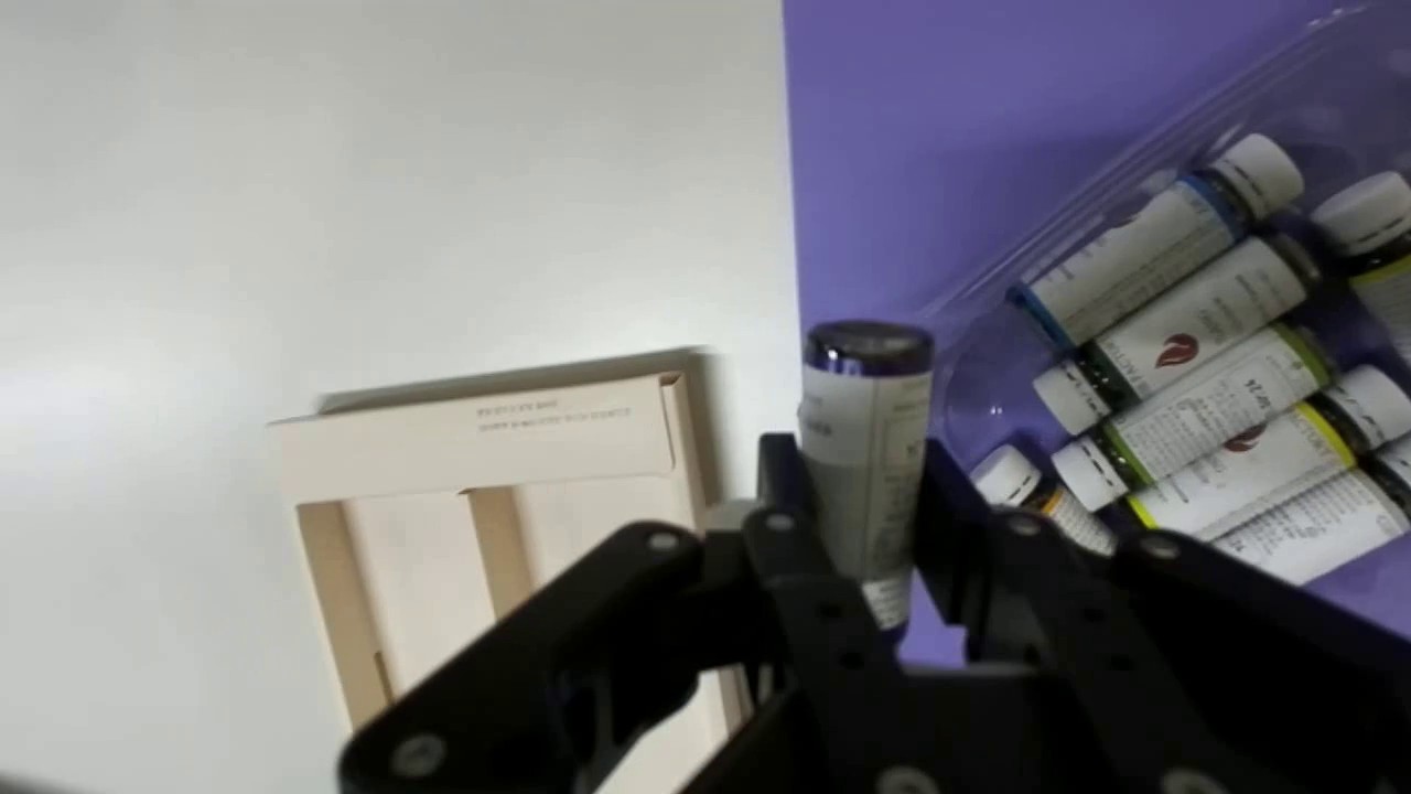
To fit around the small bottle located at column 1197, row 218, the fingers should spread 2.2 cm.
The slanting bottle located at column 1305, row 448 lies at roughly 23.2 cm from the camera.
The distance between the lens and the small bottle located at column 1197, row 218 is 22.7 cm.
